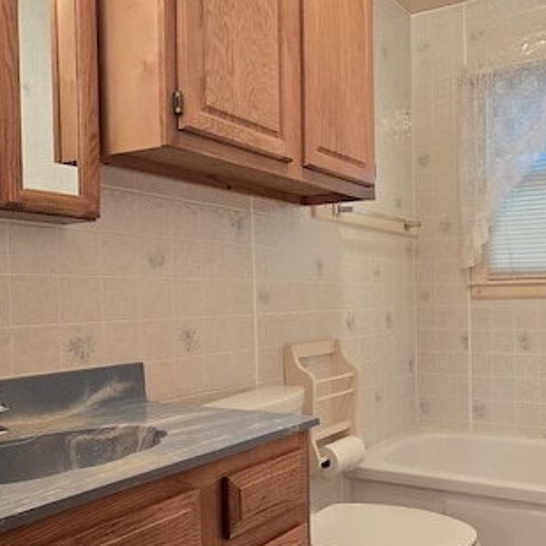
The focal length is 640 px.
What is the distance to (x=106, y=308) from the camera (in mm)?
1601

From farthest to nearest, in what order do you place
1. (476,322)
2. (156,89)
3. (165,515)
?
1. (476,322)
2. (156,89)
3. (165,515)

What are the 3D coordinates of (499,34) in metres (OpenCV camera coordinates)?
(1.04, -1.08, 2.88)

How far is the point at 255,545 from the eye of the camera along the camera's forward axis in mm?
1240

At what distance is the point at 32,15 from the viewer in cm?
138

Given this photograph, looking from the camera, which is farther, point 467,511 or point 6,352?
point 467,511

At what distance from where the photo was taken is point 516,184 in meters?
2.79

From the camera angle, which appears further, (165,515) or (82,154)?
(82,154)

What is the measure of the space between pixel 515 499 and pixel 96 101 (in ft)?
6.05

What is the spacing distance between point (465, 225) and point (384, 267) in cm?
45

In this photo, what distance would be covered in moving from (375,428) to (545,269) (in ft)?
3.39

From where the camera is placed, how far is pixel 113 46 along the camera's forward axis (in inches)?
57.3

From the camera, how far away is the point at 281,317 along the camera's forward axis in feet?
7.09

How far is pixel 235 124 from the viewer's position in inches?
60.3

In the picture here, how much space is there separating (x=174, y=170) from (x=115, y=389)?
0.57 m

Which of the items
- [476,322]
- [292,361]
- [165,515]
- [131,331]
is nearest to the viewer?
[165,515]

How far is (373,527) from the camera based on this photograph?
1.76 meters

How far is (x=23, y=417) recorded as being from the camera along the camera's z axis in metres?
1.40

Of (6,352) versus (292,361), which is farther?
(292,361)

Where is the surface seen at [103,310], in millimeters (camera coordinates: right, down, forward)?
(-390, 93, 1593)

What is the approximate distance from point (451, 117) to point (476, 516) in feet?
5.97

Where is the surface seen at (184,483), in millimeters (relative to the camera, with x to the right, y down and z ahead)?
(-144, 356, 1095)

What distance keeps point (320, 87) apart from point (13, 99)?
0.82 meters
